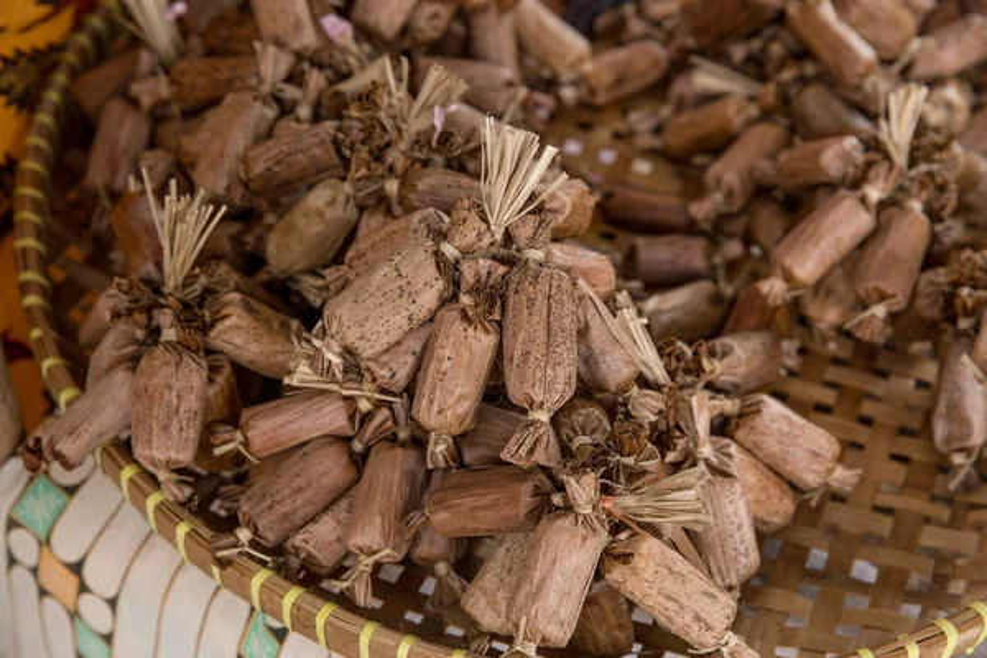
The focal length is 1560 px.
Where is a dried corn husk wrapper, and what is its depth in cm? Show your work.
Position in the image: (459, 361)
Edge pixels: (430, 468), (486, 259)
Size in pixels = √((486 − 430)² + (468 − 259)²) = 216 px
True size ≈ 7.2 cm
Distance = focal length × true size / size in pixels = 1560 × 7.2 / 216 = 52.0 cm
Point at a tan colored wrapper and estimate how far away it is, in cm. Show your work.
Position in the image: (382, 514)
Edge pixels: (354, 601), (405, 444)
Size in pixels = √((405 − 354)² + (601 − 444)²) = 165 px
True size ≈ 5.7 cm
Distance = focal length × true size / size in pixels = 1560 × 5.7 / 165 = 53.9 cm
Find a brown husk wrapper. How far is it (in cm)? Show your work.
Position in the image: (538, 356)
Edge pixels: (535, 463), (542, 264)
Size in pixels = √((542 − 535)² + (463 − 264)²) = 199 px
True size ≈ 6.6 cm
Distance = focal length × true size / size in pixels = 1560 × 6.6 / 199 = 51.7 cm
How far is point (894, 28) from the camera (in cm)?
69.8
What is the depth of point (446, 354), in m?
0.515
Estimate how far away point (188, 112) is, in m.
0.674
